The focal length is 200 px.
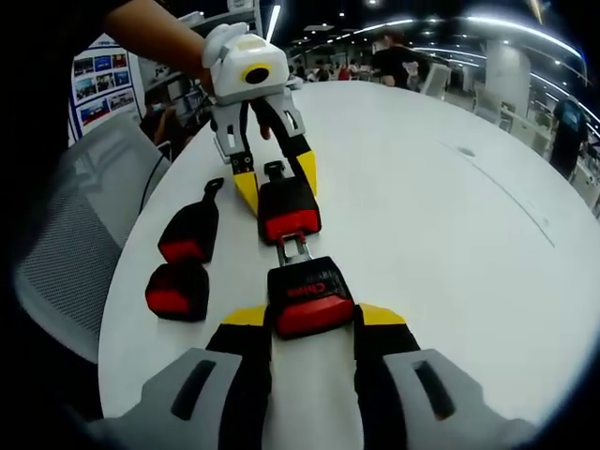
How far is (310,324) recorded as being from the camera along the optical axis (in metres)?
0.102

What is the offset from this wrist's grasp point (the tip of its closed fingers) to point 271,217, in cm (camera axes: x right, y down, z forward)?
(-3.2, -6.5, 3.8)

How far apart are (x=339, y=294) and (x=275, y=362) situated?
62mm

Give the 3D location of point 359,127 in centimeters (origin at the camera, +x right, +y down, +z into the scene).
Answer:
(11.6, -20.4, 38.4)

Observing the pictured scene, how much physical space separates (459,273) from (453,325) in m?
0.048

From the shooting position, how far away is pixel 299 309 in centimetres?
10.4

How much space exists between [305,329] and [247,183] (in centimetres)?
14.4

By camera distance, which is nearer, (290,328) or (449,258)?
(290,328)

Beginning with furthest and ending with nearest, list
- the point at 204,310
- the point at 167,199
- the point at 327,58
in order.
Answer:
the point at 327,58 > the point at 167,199 > the point at 204,310

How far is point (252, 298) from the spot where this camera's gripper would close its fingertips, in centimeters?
4.6

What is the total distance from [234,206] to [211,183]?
8.2 cm

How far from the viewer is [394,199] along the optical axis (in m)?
0.201

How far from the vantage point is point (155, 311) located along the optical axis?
4.43 inches

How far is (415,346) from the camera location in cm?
5.9

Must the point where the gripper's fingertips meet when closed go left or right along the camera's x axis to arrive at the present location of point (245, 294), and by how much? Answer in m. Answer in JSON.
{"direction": "left", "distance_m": 0.051}

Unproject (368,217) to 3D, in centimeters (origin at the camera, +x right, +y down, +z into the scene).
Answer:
(6.2, -0.5, 18.7)

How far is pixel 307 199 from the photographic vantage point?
0.176 meters

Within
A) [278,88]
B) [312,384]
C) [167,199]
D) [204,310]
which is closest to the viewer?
[312,384]

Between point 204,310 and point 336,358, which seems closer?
point 336,358

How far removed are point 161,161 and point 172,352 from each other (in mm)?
429

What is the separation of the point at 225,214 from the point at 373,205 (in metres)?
0.166

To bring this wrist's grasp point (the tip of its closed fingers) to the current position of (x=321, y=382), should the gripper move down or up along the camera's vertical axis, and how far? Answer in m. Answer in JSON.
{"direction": "down", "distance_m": 0.034}

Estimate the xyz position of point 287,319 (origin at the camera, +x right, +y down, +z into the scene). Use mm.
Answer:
(-10, 54, 101)

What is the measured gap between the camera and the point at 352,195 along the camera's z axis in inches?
8.42

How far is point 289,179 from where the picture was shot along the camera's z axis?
0.202 m

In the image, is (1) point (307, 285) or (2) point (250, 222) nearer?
(1) point (307, 285)

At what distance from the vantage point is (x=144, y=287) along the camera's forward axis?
5.94 inches
